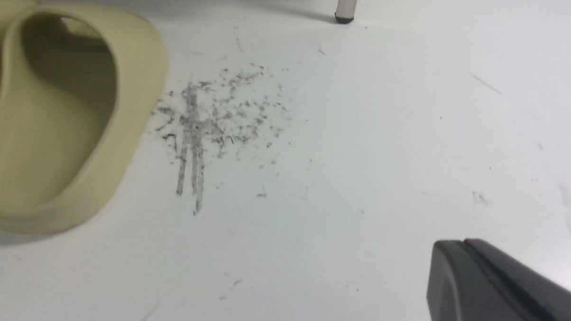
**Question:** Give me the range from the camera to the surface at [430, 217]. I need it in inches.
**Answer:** 11.9 inches.

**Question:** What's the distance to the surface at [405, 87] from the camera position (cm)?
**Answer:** 40.8 centimetres.

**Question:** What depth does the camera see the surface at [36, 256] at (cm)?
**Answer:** 26.6 centimetres.

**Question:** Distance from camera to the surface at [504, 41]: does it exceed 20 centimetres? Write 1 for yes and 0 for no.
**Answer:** 1

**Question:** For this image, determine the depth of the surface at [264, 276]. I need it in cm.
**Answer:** 26.4 centimetres.

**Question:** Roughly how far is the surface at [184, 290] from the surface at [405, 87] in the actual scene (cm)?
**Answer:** 27.4 centimetres.

